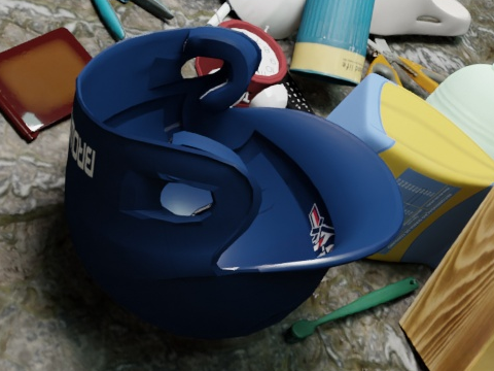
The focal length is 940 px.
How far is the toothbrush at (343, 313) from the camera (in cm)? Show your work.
Edges: (284, 337), (417, 281)
Physical size across the line of sight ≈ 14.0 cm
Apparent size = √((417 − 284)² + (337 − 281)²) = 144 px
Distance from the camera = focal length × physical size / apparent size = 940 × 14.0 / 144 = 91.4 cm
